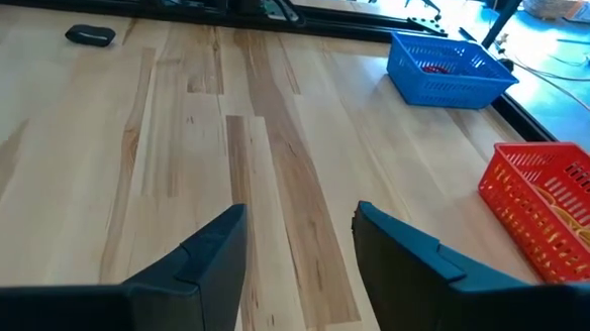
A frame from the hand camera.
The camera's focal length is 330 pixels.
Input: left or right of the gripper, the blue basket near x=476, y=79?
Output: right
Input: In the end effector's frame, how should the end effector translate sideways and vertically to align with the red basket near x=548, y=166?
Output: 29.5 cm to the right / 7.7 cm down
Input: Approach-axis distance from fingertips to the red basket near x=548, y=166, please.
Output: 24.2 cm
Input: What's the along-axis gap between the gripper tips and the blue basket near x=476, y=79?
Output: 34.0 cm
